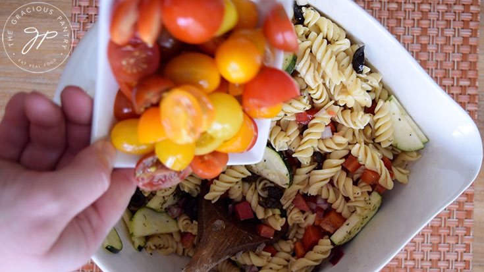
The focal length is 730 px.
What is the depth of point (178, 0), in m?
0.344
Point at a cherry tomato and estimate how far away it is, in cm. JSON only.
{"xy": [157, 174], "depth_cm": 37.1}
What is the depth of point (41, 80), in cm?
52.9
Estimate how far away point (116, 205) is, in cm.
39.7
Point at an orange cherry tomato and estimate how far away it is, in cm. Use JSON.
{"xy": [193, 71], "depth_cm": 35.3}
